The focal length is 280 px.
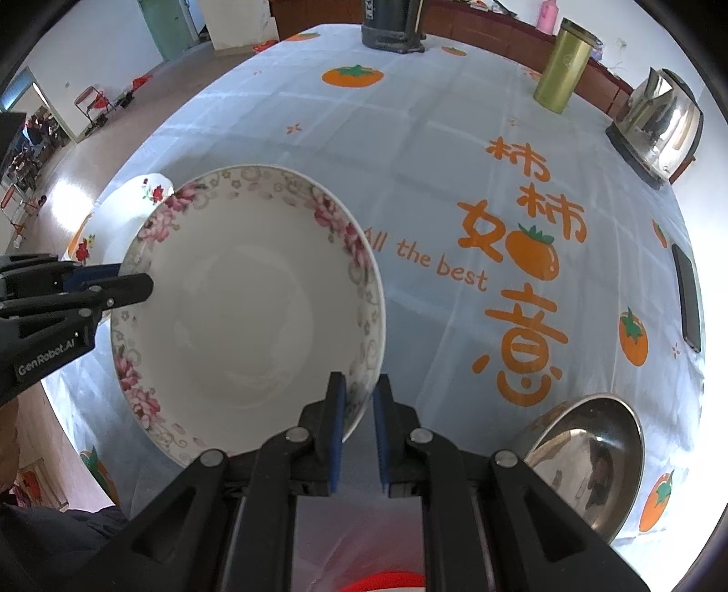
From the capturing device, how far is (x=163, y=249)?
0.148 metres

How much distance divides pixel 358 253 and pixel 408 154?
175mm

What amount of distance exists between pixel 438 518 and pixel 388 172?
0.823 ft

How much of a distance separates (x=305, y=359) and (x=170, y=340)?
0.098m

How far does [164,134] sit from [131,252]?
329 mm

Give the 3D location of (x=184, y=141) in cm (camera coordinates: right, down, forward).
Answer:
(-23.5, -23.4, 27.6)

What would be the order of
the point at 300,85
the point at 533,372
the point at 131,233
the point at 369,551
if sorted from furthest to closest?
the point at 300,85
the point at 131,233
the point at 533,372
the point at 369,551

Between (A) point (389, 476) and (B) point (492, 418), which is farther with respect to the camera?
(B) point (492, 418)

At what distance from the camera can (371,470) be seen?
15.8cm

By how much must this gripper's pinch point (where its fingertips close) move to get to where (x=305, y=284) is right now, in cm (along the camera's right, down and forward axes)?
(-2.9, -5.1, 2.3)

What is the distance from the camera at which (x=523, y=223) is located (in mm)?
210

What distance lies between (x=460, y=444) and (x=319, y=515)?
0.105m

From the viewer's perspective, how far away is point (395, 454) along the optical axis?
7.1 cm

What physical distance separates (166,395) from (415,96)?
1.344ft

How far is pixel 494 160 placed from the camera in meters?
0.235

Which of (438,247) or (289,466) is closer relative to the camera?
(289,466)

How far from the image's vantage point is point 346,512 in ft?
0.491

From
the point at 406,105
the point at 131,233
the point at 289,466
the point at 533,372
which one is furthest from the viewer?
the point at 406,105

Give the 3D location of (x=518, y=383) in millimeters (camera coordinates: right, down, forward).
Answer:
(115, 51, 169)

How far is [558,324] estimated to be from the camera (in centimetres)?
18.1

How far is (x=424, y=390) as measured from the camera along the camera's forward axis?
6.79 inches

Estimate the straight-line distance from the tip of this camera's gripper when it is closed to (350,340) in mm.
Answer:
24

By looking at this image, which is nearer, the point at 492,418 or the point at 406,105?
the point at 492,418

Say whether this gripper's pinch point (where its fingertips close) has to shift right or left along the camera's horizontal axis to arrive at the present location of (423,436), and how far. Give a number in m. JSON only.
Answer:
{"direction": "right", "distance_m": 0.019}

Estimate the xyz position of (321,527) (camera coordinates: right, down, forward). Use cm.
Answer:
(-2.3, 14.6, 14.6)

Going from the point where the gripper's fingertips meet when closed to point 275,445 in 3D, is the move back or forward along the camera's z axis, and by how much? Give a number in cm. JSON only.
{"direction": "back", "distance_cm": 5.8}

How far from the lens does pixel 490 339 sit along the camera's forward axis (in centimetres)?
18.0
